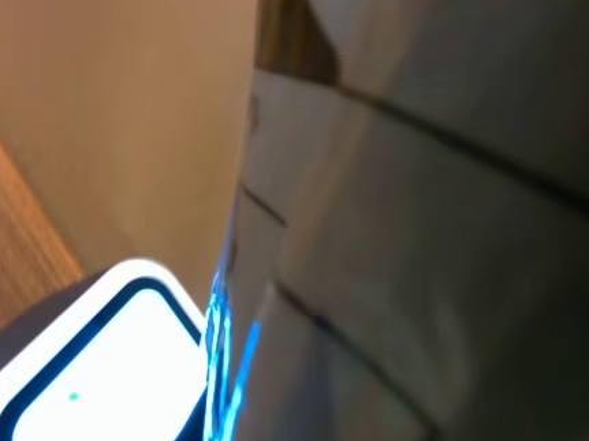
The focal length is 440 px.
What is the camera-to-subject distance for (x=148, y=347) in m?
0.181

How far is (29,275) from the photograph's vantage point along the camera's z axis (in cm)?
23.4

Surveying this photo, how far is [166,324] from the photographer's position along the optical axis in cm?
19.1

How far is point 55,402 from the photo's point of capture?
14.6 cm

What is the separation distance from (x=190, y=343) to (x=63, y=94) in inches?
5.92

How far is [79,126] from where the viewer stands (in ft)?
0.773

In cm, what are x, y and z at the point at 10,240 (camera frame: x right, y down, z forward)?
(-15.5, 1.1, 22.9)

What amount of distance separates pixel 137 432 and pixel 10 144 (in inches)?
7.19

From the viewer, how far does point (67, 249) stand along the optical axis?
0.866 feet

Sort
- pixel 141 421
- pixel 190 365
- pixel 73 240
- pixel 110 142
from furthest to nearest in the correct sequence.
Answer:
pixel 73 240
pixel 110 142
pixel 190 365
pixel 141 421

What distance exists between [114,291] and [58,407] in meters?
0.046

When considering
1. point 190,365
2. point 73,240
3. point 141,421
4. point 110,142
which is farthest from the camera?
point 73,240

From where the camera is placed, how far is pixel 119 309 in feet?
0.572

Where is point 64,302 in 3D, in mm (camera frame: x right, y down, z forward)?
(-92, 33, 171)

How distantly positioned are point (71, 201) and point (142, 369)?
0.130m

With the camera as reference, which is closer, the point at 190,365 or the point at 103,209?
the point at 190,365

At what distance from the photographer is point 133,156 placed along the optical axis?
0.240 meters

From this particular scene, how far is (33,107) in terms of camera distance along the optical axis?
0.770ft

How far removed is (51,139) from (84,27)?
66 millimetres

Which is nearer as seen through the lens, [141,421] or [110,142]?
[141,421]

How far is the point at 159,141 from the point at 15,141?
89 millimetres

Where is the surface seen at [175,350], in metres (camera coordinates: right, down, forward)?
(-0.052, 0.057, 0.192)
